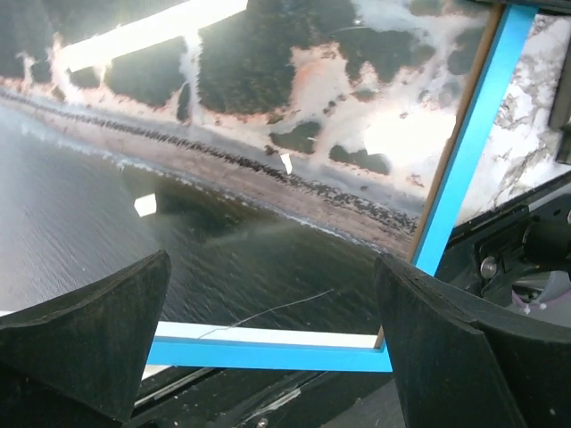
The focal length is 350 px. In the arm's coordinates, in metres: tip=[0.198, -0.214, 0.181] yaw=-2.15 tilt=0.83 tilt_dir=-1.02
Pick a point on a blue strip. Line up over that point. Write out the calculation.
Blue strip: pixel (512, 33)
Spot straight below the gripper: (219, 228)
Gap right in the picture ≈ 0.188 m
Gap up in the picture ≈ 0.129 m
Picture right, in the arm's axes = (cos(yaw), sin(yaw)) = (cos(-2.15), sin(-2.15)) = (-0.547, -0.837)
Picture up, in the arm's axes = (-sin(yaw), cos(yaw)) = (0.837, -0.547)
Move = gap right × picture right + gap up × picture up = 0.188 × (-0.547, -0.837) + 0.129 × (0.837, -0.547) = (0.005, -0.228) m
New position = tip + move = (0.198, -0.214) + (0.005, -0.228) = (0.203, -0.442) m
Distance to move = √(0.005² + (-0.228)²) = 0.228 m
Lined up before moving (within 0.02 m)? 0.228 ≥ 0.02, so no
